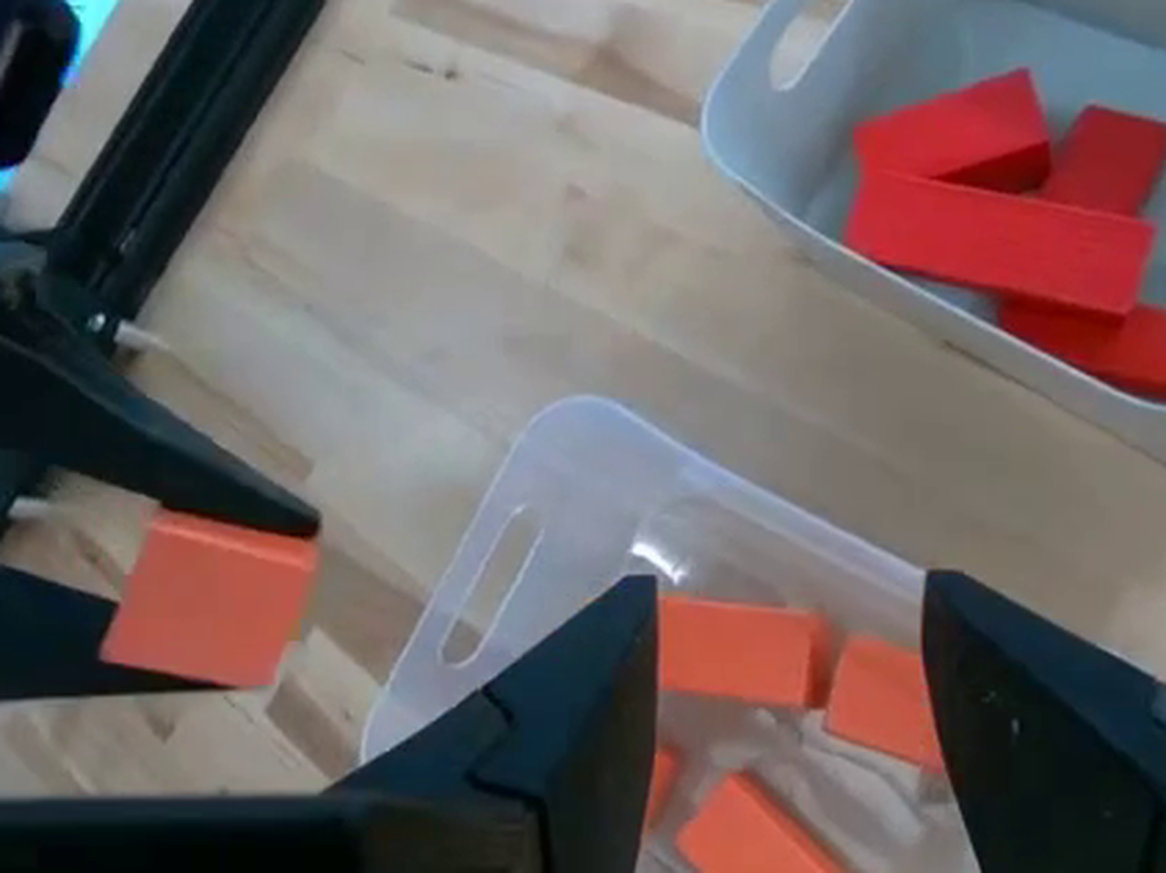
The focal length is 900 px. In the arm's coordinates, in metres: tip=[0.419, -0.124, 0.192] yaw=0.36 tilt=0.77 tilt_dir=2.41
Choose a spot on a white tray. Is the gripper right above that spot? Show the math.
White tray: pixel (780, 161)
Going straight down, the gripper lands at: (1007, 686)
Error right in the picture ≈ -0.056 m
Error up in the picture ≈ 0.181 m
Picture right, in the arm's axes = (cos(yaw), sin(yaw)) = (cos(0.36), sin(0.36)) = (0.936, 0.352)
Picture up, in the arm's axes = (-sin(yaw), cos(yaw)) = (-0.352, 0.936)
Move = error right · picture right + error up · picture up = -0.056 · (0.936, 0.352) + 0.181 · (-0.352, 0.936) = (-0.116, 0.150) m
New position = tip + move = (0.419, -0.124) + (-0.116, 0.150) = (0.303, 0.026) m
Distance to move = √((-0.116)² + 0.150²) = 0.190 m
Lined up (within 0.02 m)? 0.190 ≥ 0.02, so no
